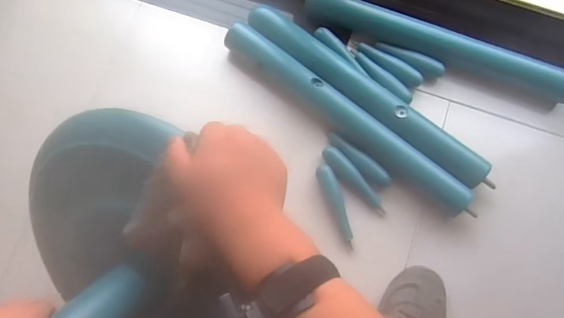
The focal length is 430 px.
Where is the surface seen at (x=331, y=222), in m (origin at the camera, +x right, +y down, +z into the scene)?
(0.079, 0.102, 0.689)

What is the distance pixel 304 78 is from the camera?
2.323ft

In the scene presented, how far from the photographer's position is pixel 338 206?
690 millimetres

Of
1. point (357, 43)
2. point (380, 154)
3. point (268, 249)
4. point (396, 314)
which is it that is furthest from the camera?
point (357, 43)

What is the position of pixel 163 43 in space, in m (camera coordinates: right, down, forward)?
(-0.220, -0.214, 0.804)

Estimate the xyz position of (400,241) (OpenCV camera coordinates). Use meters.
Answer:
(0.190, 0.133, 0.693)

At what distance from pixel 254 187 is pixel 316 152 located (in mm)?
377

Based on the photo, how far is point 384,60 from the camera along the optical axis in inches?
29.91

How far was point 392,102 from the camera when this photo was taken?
2.298ft

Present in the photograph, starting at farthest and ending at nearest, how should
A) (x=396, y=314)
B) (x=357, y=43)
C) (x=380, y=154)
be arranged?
(x=357, y=43) → (x=380, y=154) → (x=396, y=314)

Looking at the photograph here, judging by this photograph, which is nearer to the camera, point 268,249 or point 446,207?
point 268,249

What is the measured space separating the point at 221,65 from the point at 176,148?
17.10 inches

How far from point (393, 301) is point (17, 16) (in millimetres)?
815

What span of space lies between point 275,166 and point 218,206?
0.220 feet

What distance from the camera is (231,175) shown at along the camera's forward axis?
352mm

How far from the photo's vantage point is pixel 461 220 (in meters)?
0.68

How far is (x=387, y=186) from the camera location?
2.277ft

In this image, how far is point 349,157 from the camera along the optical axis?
0.70 m

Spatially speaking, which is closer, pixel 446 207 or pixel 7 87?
pixel 446 207

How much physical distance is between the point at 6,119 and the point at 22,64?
108 millimetres

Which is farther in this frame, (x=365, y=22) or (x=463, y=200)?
(x=365, y=22)

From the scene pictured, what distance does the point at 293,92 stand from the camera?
2.355ft

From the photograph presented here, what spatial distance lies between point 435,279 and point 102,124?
507mm
